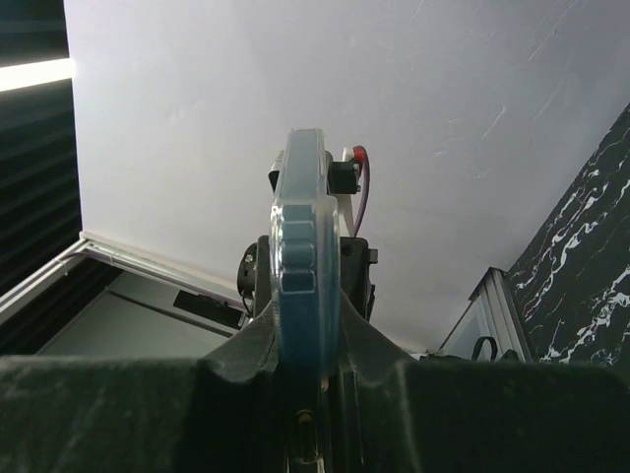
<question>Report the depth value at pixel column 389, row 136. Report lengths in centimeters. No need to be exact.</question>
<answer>About 70 cm</answer>
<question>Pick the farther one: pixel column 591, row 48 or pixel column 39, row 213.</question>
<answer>Pixel column 39, row 213</answer>
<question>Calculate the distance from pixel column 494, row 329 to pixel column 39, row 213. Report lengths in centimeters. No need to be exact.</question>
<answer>About 315 cm</answer>
